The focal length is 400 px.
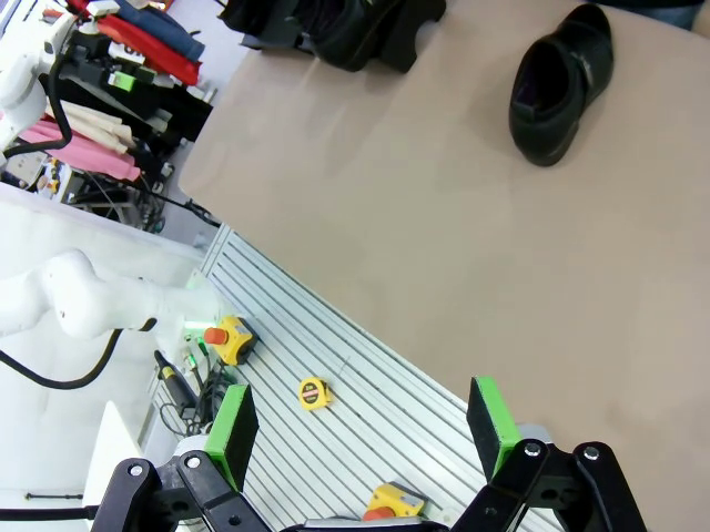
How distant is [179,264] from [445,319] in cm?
187.0

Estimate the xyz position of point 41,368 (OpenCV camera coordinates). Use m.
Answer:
(-1.588, 0.487, 1.554)

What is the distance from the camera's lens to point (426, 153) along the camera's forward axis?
544 millimetres

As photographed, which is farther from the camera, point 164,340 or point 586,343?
point 164,340

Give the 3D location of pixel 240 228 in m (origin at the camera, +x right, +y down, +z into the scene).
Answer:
(-0.218, -0.082, 0.737)

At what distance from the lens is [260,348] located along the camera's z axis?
83.7 cm

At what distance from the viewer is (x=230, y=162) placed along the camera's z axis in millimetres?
808

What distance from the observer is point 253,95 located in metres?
0.821

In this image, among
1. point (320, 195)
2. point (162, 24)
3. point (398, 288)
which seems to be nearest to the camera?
point (398, 288)

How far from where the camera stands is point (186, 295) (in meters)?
0.874

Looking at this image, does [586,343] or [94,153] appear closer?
[586,343]

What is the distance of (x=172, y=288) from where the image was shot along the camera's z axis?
0.854 metres

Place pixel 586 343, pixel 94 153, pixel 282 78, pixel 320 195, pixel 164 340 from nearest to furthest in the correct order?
pixel 586 343
pixel 320 195
pixel 282 78
pixel 164 340
pixel 94 153

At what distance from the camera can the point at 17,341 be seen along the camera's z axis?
140.3cm

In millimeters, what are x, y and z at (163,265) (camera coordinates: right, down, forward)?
(-1001, -36, 1943)

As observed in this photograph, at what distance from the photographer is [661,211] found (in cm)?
35.5

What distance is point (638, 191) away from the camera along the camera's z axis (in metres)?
0.374

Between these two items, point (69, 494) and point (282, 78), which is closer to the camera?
point (282, 78)

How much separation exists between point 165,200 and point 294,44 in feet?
7.888

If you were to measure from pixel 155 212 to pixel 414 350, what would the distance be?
3047mm

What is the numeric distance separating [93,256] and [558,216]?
190.2 cm

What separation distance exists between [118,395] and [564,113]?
243.7 cm

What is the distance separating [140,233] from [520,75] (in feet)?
6.719
